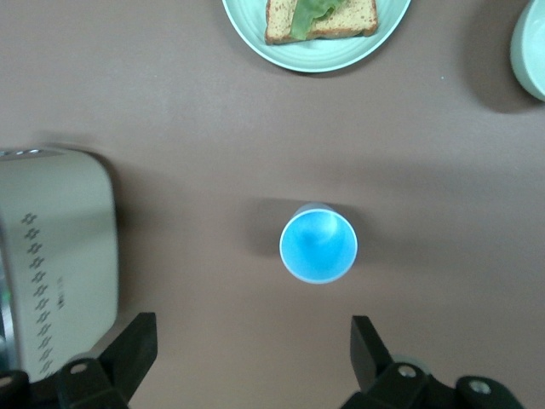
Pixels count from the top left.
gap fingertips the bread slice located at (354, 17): 31.9 cm.
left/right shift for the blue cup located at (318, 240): 6.4 cm right.
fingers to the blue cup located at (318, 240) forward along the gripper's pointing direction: 24.6 cm.
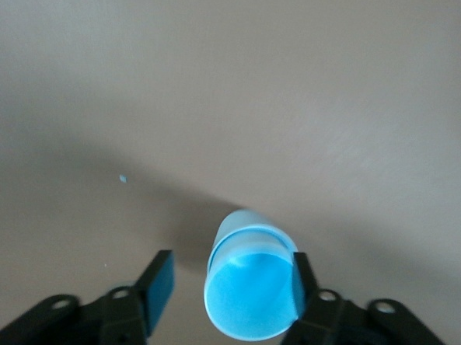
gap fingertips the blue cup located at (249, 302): 8.7 cm.
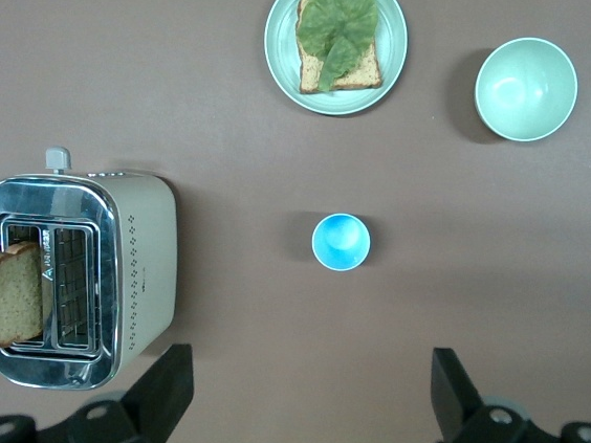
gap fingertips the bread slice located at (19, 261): 42.8 cm.
